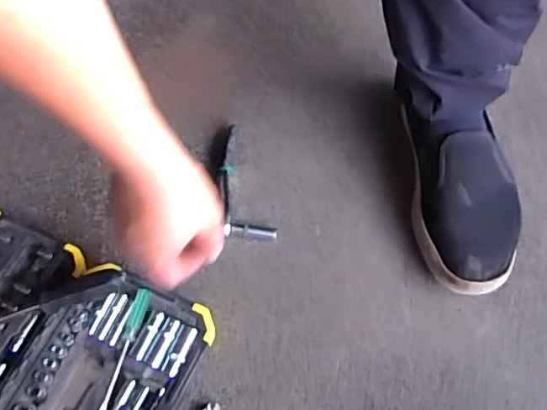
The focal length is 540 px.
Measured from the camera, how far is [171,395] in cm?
52.8

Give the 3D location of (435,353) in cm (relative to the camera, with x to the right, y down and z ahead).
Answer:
(16.9, 15.5, 56.9)

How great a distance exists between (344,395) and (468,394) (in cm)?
12.5

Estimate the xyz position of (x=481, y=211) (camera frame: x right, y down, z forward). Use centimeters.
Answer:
(21.7, 0.7, 57.3)

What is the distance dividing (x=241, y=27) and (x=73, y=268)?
415 mm

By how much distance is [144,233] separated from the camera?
430 mm

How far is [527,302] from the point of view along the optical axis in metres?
0.59

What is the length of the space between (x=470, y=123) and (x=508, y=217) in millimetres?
110

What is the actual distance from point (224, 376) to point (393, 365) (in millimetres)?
175

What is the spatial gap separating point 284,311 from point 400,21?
31.2cm

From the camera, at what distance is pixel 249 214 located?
64.1 cm

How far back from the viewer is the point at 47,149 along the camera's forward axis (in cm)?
68.0

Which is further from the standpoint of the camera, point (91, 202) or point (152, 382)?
point (91, 202)

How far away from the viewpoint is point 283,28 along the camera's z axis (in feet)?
2.54

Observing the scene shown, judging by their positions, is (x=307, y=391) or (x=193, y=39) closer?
(x=307, y=391)

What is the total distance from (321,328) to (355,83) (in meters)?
0.33

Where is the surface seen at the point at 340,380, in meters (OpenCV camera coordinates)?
(0.069, 0.180, 0.556)

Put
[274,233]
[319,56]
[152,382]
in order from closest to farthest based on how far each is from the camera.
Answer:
[152,382], [274,233], [319,56]

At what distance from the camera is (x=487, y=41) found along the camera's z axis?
1.622ft

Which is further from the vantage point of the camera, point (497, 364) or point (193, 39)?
point (193, 39)

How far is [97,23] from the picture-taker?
325 mm

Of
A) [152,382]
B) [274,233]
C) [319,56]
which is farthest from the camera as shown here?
[319,56]

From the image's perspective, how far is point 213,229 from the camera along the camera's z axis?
18.27 inches
